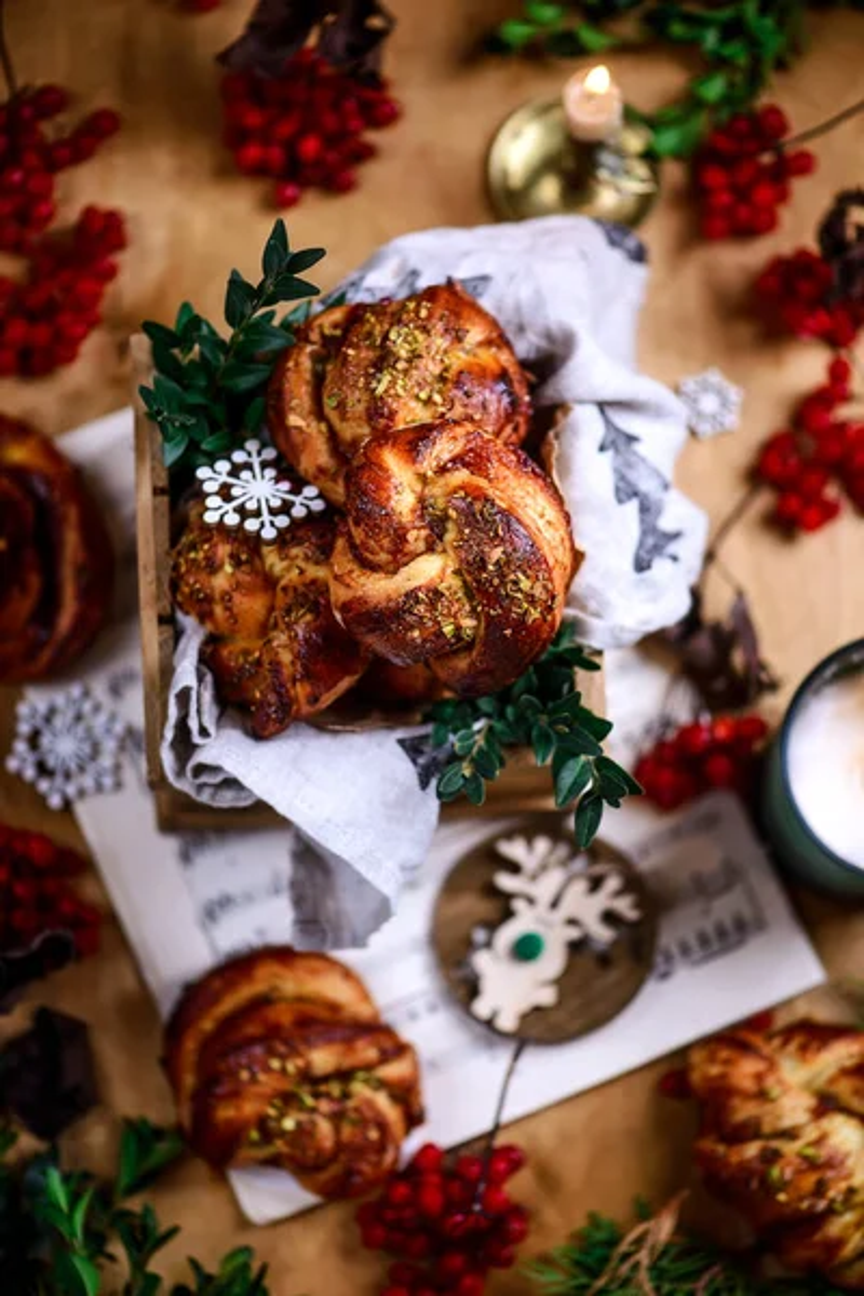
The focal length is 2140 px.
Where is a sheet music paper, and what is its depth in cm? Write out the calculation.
Pixel: (459, 1053)
Edge pixels: (31, 690), (808, 988)
Size in pixels = √((808 − 31)² + (988 − 690)²) = 832 px
Real size ≈ 32.7 cm
Depth = focal length × real size ÷ size in pixels = 2140 × 32.7 ÷ 832 = 84.1 cm
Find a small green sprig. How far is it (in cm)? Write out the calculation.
Pixel: (653, 1264)
Edge pixels: (528, 1264), (841, 1292)
Size in pixels = √((841 − 528)² + (1292 − 1264)²) = 314 px
Real size ≈ 12.0 cm
Depth = focal length × real size ÷ size in pixels = 2140 × 12.0 ÷ 314 = 81.8 cm
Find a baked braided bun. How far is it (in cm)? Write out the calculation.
Pixel: (452, 556)
Edge pixels: (405, 428), (502, 687)
Size in pixels = √((502 − 405)² + (687 − 428)²) = 277 px
Real size ≈ 8.6 cm
Depth = focal length × real size ÷ size in pixels = 2140 × 8.6 ÷ 277 = 66.4 cm
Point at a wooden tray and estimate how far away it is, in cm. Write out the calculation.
Pixel: (163, 651)
Edge pixels: (141, 569), (491, 815)
Size in pixels = √((491 − 141)² + (815 − 569)²) = 428 px
Real size ≈ 14.9 cm
Depth = focal length × real size ÷ size in pixels = 2140 × 14.9 ÷ 428 = 74.5 cm
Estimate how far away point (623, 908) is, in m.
0.839
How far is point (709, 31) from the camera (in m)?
0.869
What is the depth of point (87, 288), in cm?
84.9
